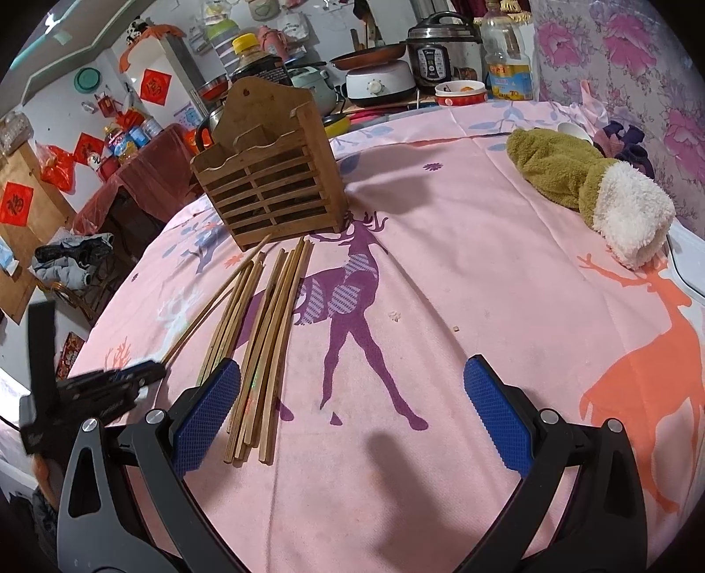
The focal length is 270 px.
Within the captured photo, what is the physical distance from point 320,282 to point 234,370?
0.141 metres

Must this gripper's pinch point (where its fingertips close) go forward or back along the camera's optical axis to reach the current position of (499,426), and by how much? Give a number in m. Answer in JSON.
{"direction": "back", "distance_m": 0.056}

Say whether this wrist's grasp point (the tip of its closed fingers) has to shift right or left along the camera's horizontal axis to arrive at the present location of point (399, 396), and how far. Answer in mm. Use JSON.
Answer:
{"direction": "right", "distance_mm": 26}

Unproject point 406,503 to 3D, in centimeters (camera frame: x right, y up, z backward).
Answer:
(2.8, -11.4, -10.3)

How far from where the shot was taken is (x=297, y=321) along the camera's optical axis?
8.48 inches

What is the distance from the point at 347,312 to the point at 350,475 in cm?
11.7

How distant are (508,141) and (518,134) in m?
0.015

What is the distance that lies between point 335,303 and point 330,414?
8.9 centimetres

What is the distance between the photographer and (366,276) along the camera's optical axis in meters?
0.223

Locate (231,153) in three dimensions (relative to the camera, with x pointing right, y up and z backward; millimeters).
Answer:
(-155, 164, -294)

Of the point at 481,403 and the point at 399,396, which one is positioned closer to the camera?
the point at 481,403

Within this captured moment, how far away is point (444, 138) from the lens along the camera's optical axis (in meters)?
0.379

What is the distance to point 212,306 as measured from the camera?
268 mm

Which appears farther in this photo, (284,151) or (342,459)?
(284,151)

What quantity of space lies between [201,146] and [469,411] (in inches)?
46.49

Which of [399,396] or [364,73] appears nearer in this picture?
[399,396]

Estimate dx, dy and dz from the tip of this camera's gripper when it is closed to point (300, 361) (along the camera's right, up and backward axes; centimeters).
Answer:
(-3.9, -2.1, -5.8)

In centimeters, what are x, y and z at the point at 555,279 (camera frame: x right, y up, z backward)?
(14.9, 0.2, -15.9)

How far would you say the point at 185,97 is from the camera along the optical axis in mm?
1593

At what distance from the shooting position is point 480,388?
9.4 centimetres

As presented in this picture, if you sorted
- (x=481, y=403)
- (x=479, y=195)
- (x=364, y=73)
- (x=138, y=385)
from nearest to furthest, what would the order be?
(x=481, y=403) → (x=138, y=385) → (x=479, y=195) → (x=364, y=73)

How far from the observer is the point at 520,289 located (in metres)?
0.166

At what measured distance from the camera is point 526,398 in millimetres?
73

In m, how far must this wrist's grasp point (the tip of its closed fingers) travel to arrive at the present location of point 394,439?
0.055

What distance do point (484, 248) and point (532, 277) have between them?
48 millimetres

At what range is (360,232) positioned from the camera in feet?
0.877

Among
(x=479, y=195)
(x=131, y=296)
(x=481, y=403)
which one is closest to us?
(x=481, y=403)
